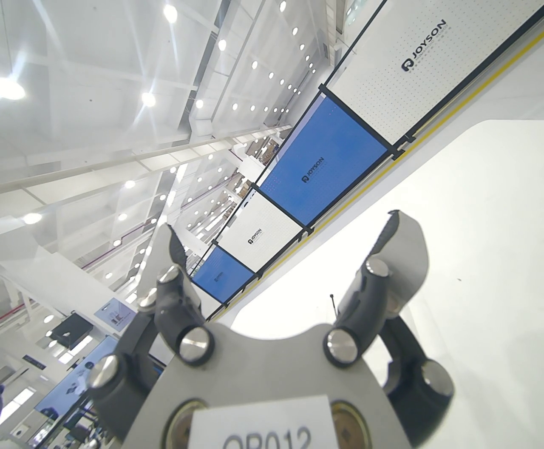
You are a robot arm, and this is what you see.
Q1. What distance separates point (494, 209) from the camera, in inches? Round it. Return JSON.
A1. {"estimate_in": 9}

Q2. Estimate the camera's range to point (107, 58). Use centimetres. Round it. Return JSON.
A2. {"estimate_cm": 431}

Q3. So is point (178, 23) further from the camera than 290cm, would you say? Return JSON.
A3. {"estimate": true}

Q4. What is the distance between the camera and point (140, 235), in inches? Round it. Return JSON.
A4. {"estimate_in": 280}

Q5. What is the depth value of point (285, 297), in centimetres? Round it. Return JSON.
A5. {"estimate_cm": 54}

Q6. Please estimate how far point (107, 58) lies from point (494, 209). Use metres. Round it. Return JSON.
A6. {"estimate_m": 6.79}

